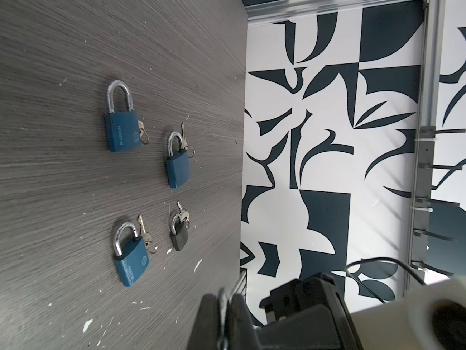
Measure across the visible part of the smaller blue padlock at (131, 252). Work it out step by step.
Physical size: about 3.4 cm
Endpoints: (114, 257), (145, 249)
Apparent size = sqrt((145 - 114)^2 + (257 - 249)^2) = 32 px
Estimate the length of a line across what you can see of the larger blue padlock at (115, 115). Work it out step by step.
Physical size: about 3.4 cm
Endpoints: (104, 117), (137, 113)
Apparent size = sqrt((137 - 104)^2 + (117 - 113)^2) = 33 px
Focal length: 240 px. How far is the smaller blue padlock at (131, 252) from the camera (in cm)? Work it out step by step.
Distance from the camera = focal length * physical size / apparent size = 240 * 3.4 / 32 = 25.5 cm
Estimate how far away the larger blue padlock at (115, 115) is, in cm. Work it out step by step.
Distance from the camera = focal length * physical size / apparent size = 240 * 3.4 / 33 = 24.7 cm
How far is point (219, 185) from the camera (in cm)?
52.8
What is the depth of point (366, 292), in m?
0.659
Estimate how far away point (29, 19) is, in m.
0.166
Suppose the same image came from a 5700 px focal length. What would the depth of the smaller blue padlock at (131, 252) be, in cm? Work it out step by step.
Distance from the camera = focal length * physical size / apparent size = 5700 * 3.4 / 32 = 605.6 cm
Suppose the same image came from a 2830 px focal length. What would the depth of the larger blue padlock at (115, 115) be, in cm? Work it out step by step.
Distance from the camera = focal length * physical size / apparent size = 2830 * 3.4 / 33 = 291.6 cm
